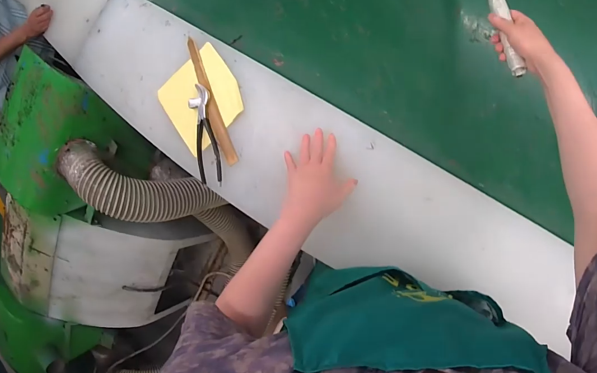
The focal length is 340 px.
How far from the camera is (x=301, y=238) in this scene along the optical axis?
466mm

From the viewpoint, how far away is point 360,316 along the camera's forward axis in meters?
0.323

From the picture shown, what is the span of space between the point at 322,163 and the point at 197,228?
0.769 metres

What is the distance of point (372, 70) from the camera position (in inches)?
23.85

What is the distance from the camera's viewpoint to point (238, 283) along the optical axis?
17.76 inches

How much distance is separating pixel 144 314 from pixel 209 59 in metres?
1.000

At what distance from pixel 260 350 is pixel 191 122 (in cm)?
46.9

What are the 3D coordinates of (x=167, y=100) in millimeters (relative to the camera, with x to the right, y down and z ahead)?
(-271, -160, 641)

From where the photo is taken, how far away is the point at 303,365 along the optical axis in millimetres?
241

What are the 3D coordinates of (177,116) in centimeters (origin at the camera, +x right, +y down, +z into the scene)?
(-24.2, -12.6, 63.3)

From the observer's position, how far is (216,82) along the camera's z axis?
618 millimetres

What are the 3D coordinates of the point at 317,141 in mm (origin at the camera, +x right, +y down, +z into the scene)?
(32, -77, 580)

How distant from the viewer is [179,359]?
253mm

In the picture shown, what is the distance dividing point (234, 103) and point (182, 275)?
0.957 metres

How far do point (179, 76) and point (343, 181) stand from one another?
389 mm

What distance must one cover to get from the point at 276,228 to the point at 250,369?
0.250m

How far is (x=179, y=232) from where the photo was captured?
3.620ft

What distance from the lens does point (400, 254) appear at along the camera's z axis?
0.574m
